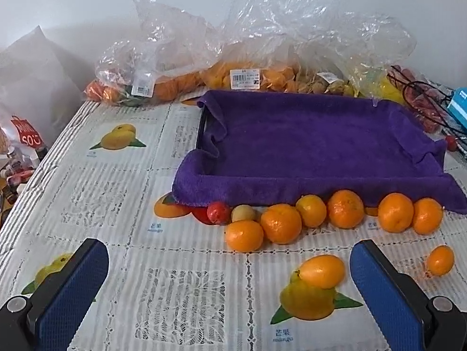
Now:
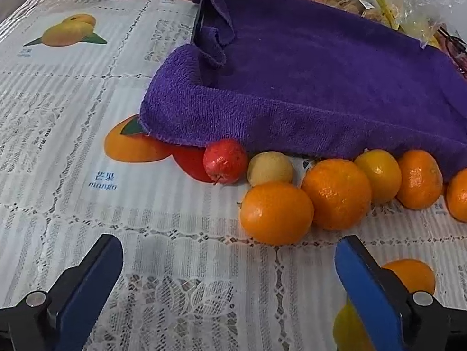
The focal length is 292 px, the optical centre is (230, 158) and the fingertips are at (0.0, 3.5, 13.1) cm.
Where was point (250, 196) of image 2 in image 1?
[229, 228]
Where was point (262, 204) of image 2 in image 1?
[234, 232]
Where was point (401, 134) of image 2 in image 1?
[326, 183]
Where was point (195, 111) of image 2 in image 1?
[200, 188]
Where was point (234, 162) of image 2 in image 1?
[222, 212]
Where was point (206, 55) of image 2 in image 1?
[206, 152]
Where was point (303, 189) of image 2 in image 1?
[258, 222]
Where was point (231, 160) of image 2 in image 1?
[219, 211]
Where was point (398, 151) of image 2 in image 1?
[328, 193]
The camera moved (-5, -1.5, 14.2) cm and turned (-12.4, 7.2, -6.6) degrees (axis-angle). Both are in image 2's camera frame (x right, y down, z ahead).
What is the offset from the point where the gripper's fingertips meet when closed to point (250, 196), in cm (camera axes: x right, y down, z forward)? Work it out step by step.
In image 1: (229, 228)
Lens distortion: small
Corrected for the turn = (229, 228) rotated by (12.4, -7.2, 6.6) degrees = (188, 161)
Shift in x = 188 - 250 = -62 px
Pixels from centre = 188 - 230 = -42 px
Depth = (focal length × move right - pixels from centre × move ahead) / shift = (292 × (-5) - (-42) × 14.2) / (-62) = (-1460 - (-596.4)) / (-62) = -863.6 / (-62) = 13.9 cm
Right of the camera = (x - centre x) × depth / focal length = (250 - 230) × 13.9 / 292 = 1.0 cm
Down from the camera = (y - centre y) × depth / focal length = (196 - 158) × 13.9 / 292 = 1.8 cm
From the fingertips = (right, down, depth) - fingertips = (1.0, 1.8, 13.9) - (0.0, 3.5, 13.1) = (1.0, -1.7, 0.8) cm
Would the fingertips close on that exact spot? maybe
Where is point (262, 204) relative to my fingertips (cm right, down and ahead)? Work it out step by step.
In image 1: (234, 232)
Lens distortion: small
Corrected for the turn = (234, 232) rotated by (12.4, -7.2, 6.6) degrees = (193, 166)
Shift in x = 193 - 262 = -69 px
Pixels from centre = 193 - 230 = -37 px
Depth = (focal length × move right - pixels from centre × move ahead) / shift = (292 × (-5) - (-37) × 14.2) / (-69) = (-1460 - (-525.4)) / (-69) = -934.6 / (-69) = 13.5 cm
Right of the camera = (x - centre x) × depth / focal length = (262 - 230) × 13.5 / 292 = 1.5 cm
Down from the camera = (y - centre y) × depth / focal length = (204 - 158) × 13.5 / 292 = 2.1 cm
From the fingertips = (right, down, depth) - fingertips = (1.5, 2.1, 13.5) - (0.0, 3.5, 13.1) = (1.5, -1.4, 0.4) cm
Would the fingertips close on that exact spot? maybe
